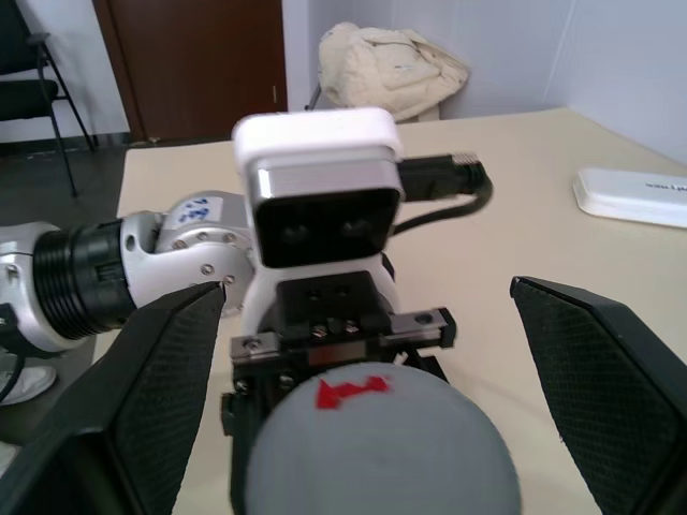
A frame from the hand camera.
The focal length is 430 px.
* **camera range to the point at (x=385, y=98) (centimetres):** 120.0
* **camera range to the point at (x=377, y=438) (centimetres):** 7.4
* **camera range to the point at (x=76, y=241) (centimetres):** 20.1
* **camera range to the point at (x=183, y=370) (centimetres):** 7.7
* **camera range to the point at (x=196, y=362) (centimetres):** 8.5
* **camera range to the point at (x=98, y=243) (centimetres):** 19.9
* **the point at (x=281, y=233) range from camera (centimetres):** 12.2
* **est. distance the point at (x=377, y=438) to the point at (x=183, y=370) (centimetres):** 3.7
